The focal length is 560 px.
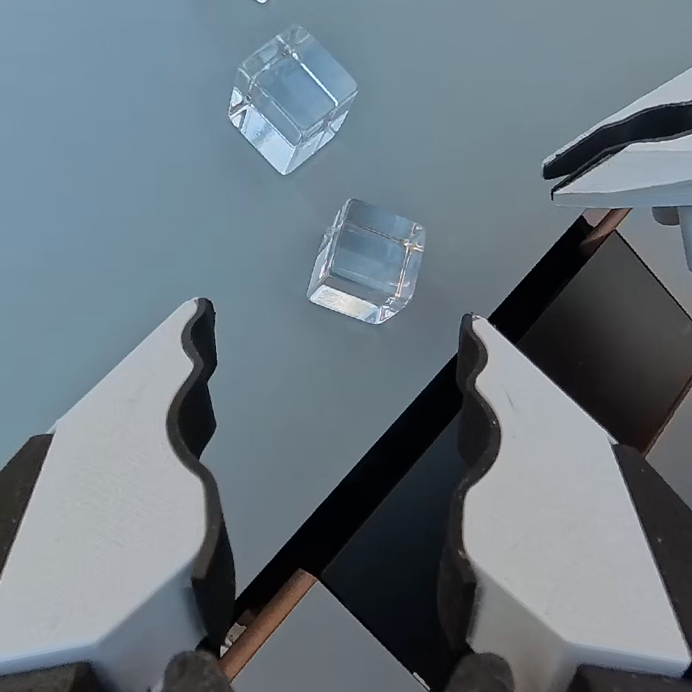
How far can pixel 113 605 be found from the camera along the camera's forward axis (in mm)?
65

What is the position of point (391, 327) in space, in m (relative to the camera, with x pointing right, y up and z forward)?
(0.022, 0.007, 0.270)

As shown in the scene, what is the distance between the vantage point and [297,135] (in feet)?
0.79

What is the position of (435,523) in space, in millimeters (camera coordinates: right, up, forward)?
(42, -83, 255)

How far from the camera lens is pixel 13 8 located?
245mm

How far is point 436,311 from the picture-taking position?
0.919 ft

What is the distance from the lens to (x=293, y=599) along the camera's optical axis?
0.23 meters

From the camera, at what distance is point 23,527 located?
0.246 ft

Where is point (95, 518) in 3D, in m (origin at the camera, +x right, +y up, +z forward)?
(-0.034, -0.024, 0.076)

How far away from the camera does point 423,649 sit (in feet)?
0.79

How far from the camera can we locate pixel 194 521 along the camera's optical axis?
76 millimetres

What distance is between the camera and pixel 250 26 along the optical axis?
0.28 meters
